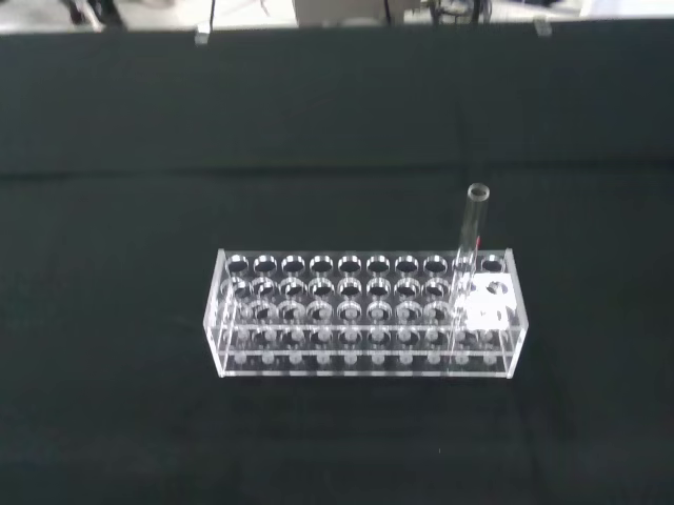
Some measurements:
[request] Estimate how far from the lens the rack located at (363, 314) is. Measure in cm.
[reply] It's about 52.9 cm away.
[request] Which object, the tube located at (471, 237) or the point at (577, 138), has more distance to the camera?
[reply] The point at (577, 138).
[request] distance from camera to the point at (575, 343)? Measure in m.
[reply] About 0.564 m from the camera.
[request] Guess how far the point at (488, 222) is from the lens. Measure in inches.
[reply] 26.4 in or so.
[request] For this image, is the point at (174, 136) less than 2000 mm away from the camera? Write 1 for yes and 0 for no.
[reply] 1
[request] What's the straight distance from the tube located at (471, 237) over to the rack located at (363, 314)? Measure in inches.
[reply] I'd say 4.2 in.
